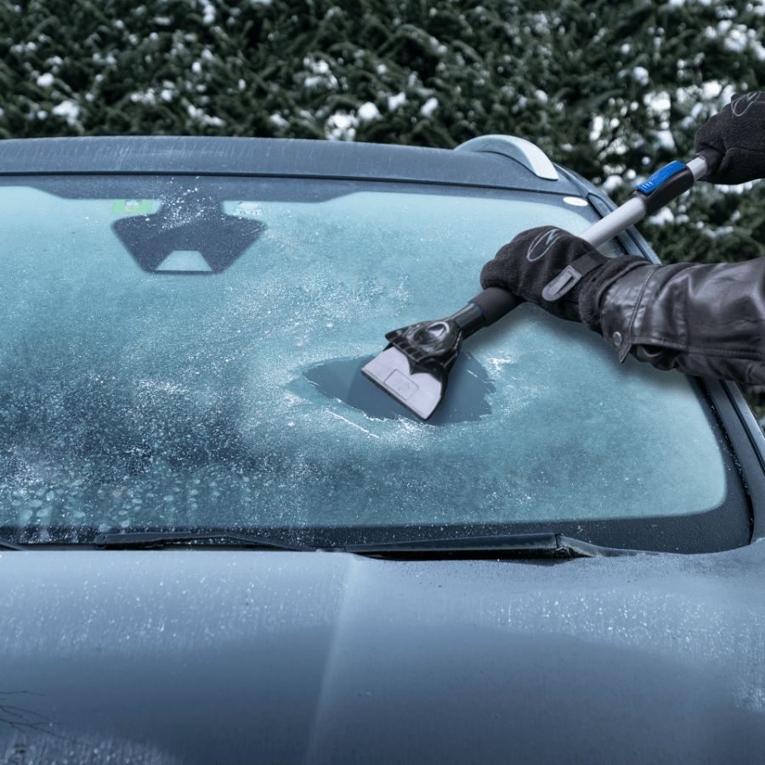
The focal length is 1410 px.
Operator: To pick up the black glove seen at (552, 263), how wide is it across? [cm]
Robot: About 10.0 cm.
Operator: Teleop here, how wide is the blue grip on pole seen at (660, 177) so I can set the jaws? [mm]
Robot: 18 mm or so.
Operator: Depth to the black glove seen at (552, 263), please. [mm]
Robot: I'd say 1699 mm.
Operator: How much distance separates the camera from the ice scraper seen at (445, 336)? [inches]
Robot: About 64.0 in from the camera.
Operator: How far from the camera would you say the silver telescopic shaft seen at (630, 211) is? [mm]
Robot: Roughly 1832 mm.
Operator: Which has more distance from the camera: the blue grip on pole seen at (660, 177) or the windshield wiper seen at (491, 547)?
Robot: I'd go with the blue grip on pole.
